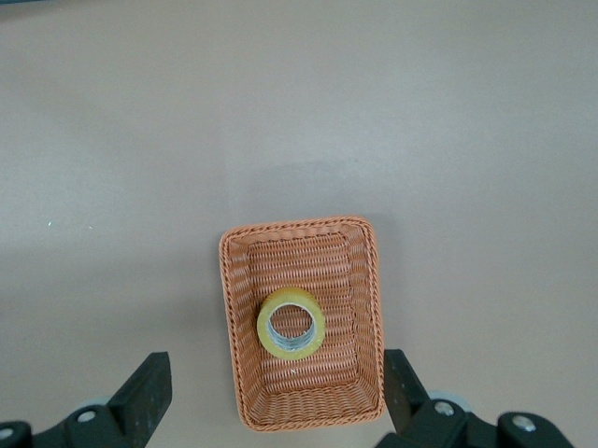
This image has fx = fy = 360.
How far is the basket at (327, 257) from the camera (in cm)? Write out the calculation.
Physical span ≈ 33.0 cm
Edges: (294, 221), (316, 425)
Span in the image = √((316 − 294)² + (425 − 221)²) = 205 px
Distance = focal length × physical span ÷ span in the image = 360 × 33.0 ÷ 205 = 58.0 cm
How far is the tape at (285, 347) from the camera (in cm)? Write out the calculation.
Physical span ≈ 11.9 cm
Edges: (291, 287), (291, 359)
Span in the image = 359 − 287 = 72 px
Distance = focal length × physical span ÷ span in the image = 360 × 11.9 ÷ 72 = 59.5 cm
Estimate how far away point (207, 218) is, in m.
0.620
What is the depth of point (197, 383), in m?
0.640
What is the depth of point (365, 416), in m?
0.577
